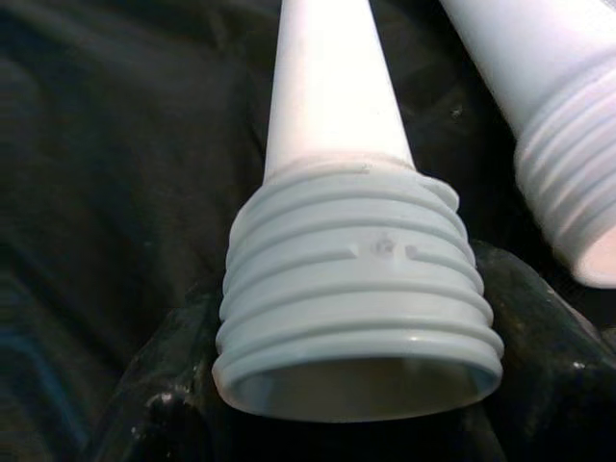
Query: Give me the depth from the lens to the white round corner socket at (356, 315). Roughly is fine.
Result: 2 inches.
